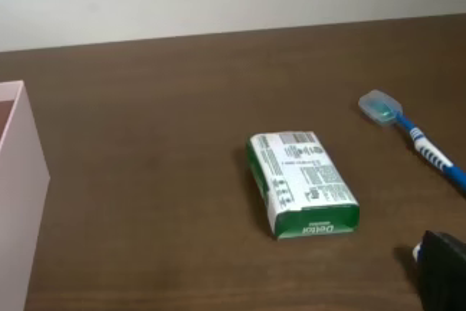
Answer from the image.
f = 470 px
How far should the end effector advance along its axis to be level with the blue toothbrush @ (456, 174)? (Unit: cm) 21.3 centimetres
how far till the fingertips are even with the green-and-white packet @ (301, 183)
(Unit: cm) 19.3 centimetres
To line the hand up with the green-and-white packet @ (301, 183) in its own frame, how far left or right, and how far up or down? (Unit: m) right 0.088 metres, then down 0.119 metres
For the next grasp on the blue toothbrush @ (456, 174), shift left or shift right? right
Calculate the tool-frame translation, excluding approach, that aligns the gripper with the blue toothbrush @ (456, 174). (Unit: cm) right 20.8 centimetres, then down 12.6 centimetres
